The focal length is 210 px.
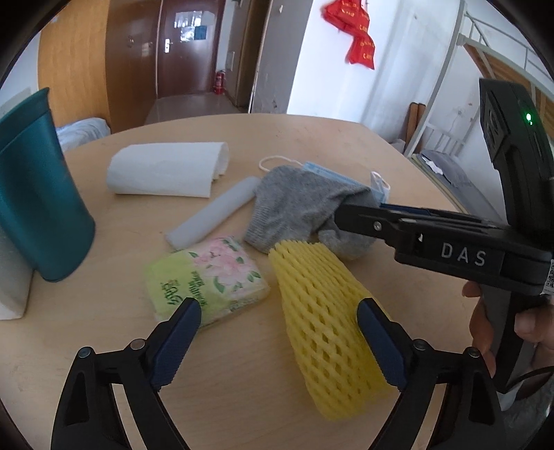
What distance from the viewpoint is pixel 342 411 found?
0.08 m

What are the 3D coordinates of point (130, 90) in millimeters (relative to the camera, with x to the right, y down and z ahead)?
(-1359, -1385, 1225)

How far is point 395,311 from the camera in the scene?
0.15m

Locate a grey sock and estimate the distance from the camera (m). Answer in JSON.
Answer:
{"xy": [305, 204], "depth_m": 0.168}

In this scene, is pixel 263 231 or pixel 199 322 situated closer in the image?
pixel 199 322

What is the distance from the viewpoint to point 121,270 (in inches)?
5.15

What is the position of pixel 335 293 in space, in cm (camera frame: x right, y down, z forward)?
(3.2, 2.9, 11.4)

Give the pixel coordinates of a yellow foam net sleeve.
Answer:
(325,322)

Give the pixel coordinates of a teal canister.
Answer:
(35,193)

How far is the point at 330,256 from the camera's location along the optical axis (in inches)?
5.53

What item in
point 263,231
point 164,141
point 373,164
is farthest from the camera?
point 373,164

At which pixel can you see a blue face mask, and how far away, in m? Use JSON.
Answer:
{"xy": [329, 172], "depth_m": 0.198}

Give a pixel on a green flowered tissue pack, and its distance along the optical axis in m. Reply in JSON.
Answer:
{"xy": [204, 277], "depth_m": 0.126}

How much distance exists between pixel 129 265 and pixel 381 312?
0.560ft

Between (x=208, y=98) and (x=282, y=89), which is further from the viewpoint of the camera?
(x=208, y=98)

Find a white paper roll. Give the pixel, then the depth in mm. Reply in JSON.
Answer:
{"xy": [170, 170], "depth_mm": 168}

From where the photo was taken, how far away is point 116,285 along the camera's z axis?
0.12 meters

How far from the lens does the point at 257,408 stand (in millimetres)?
95

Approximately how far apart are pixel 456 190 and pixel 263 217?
5.013 feet

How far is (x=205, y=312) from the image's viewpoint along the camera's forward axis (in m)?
0.11

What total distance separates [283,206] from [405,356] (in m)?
0.14

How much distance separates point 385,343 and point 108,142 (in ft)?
1.41

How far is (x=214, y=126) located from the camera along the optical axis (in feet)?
0.99
